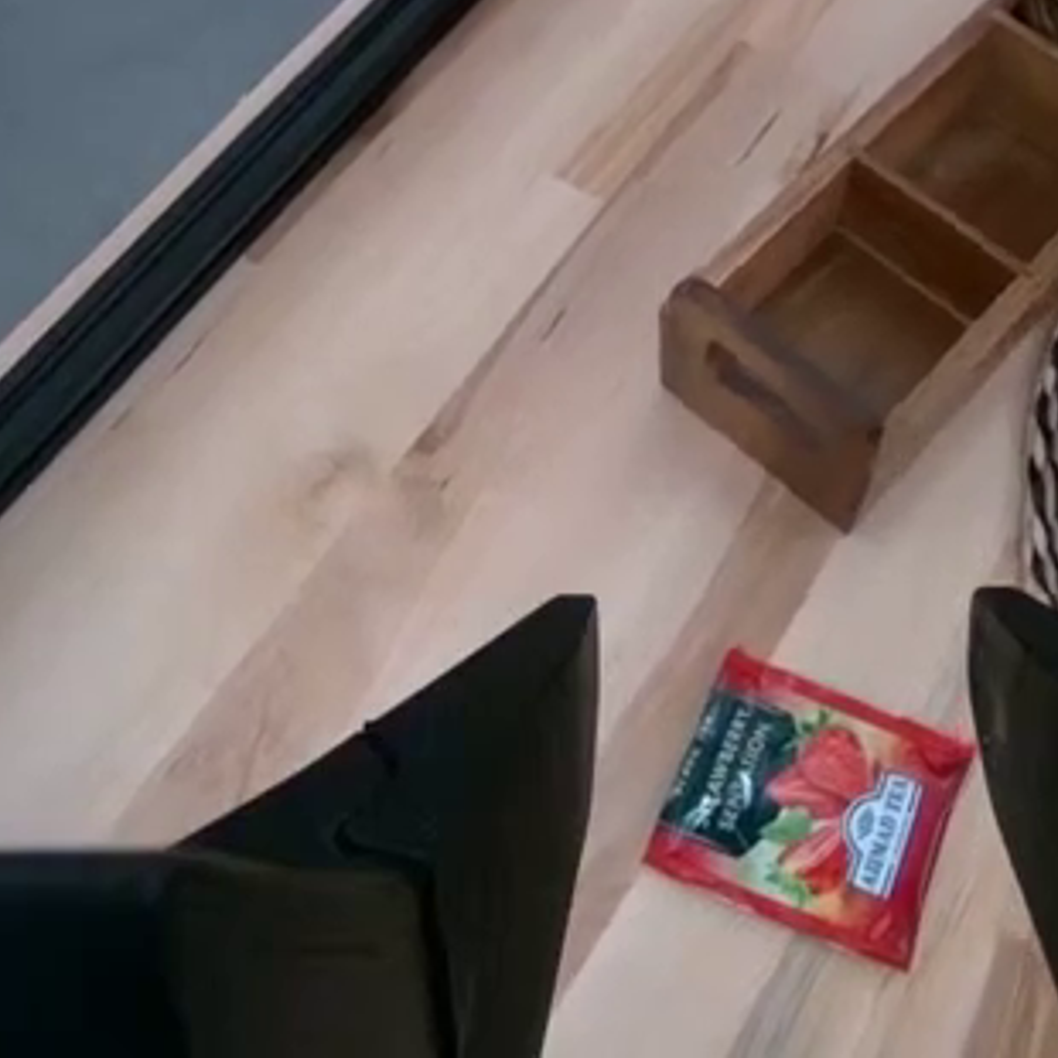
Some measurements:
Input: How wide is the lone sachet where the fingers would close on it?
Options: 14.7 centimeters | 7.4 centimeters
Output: 7.4 centimeters
